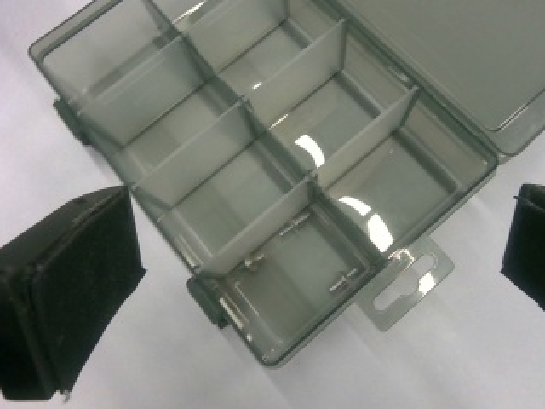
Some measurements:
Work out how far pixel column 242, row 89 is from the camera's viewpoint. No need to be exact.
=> 0.22 metres
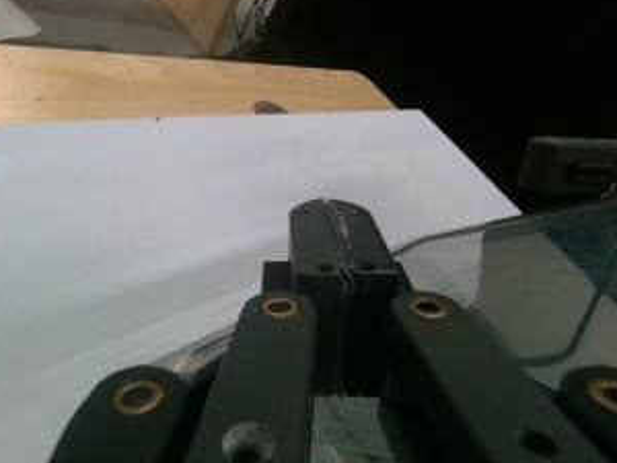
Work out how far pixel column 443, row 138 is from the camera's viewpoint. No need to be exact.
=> 0.56 metres
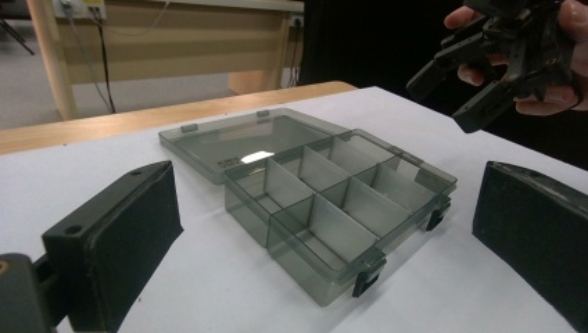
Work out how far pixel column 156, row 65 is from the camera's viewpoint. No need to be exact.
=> 1.50 metres
